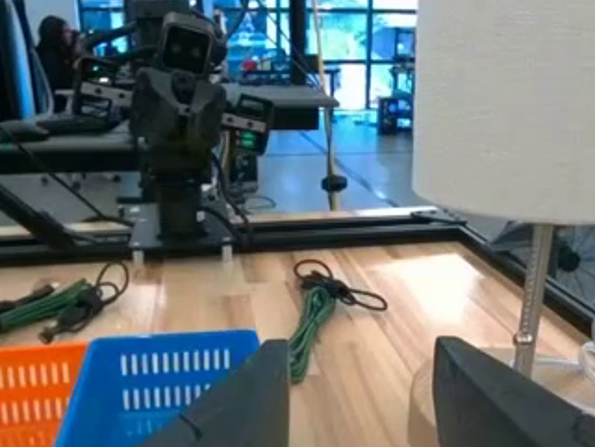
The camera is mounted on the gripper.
viewer distance to the spot at pixel (2,388):
399 millimeters
shallower of the spot at pixel (379,4) and the spot at pixel (405,229):
the spot at pixel (405,229)
viewer distance to the spot at pixel (193,271):
703 millimeters
closest to lens, the spot at pixel (125,145) or the spot at pixel (421,273):
the spot at pixel (421,273)
depth reading for the spot at pixel (351,245):
789 millimeters
Euclidean distance the spot at pixel (351,245) to the spot at pixel (125,145):
642 millimeters
